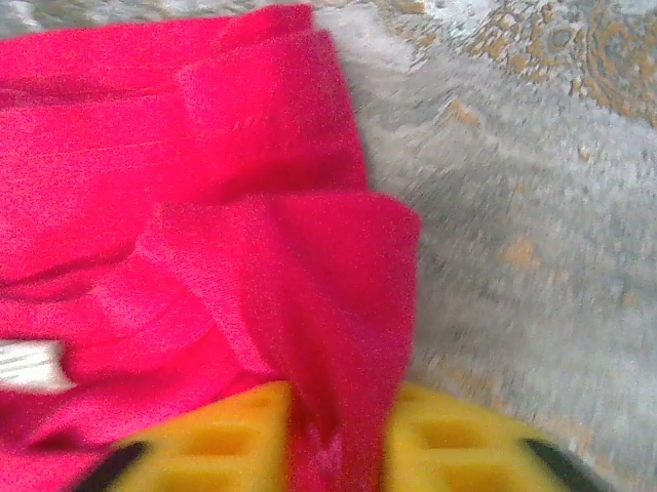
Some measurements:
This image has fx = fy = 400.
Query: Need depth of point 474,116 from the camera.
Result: Approx. 103 mm
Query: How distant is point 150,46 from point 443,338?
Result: Approx. 121 mm
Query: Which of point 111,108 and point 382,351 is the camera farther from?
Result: Point 111,108
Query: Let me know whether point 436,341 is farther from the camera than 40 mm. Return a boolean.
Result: True
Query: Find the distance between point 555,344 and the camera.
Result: Approx. 102 mm
